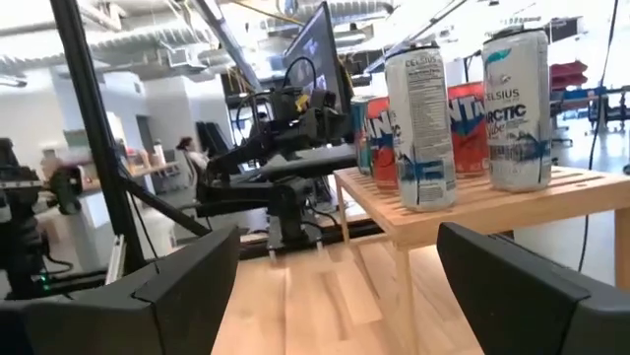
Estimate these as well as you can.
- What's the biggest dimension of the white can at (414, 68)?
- Approximately 15.5cm
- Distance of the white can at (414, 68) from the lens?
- Approximately 29.4cm
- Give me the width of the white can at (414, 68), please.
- Approximately 5.3cm
